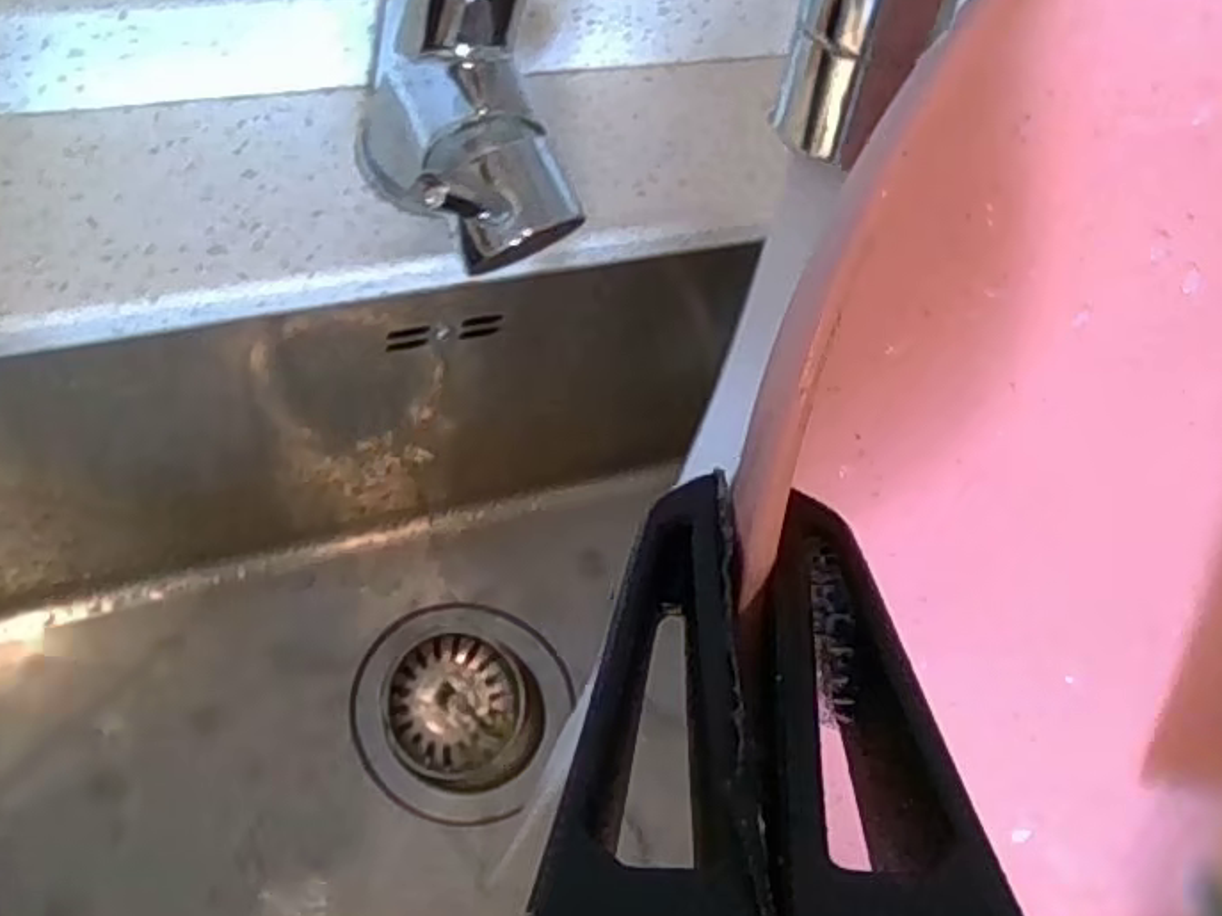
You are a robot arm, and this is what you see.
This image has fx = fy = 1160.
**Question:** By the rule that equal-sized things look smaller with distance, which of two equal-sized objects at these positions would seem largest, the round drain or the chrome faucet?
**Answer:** the chrome faucet

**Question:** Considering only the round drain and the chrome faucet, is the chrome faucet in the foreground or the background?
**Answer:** the foreground

